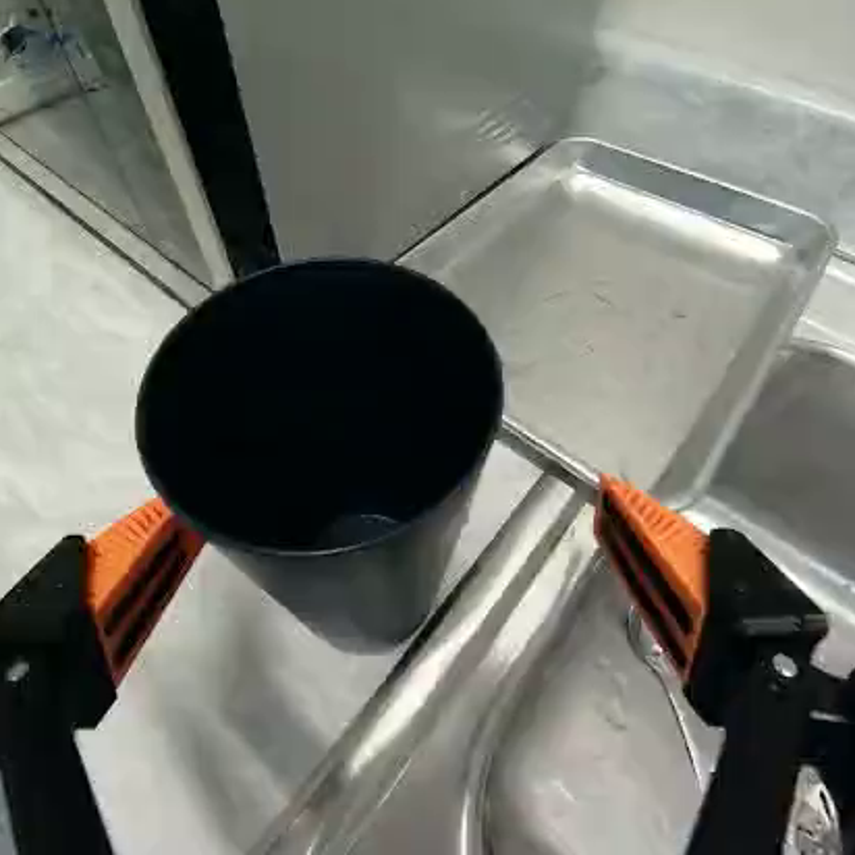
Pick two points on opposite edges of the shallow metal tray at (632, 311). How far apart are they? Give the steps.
True span ≈ 23.5 cm
Edges: (461, 215), (757, 381)
Span in pixels = √((757 - 461)² + (381 - 215)²) = 339 px
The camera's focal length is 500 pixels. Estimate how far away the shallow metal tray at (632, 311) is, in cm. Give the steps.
Distance = focal length · true span / span in pixels = 500 · 23.5 / 339 = 34.7 cm
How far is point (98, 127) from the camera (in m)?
0.244
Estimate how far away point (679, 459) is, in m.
0.276
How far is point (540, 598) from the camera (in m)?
0.251
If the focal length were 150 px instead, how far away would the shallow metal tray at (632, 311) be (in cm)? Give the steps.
Distance = focal length · true span / span in pixels = 150 · 23.5 / 339 = 10.4 cm
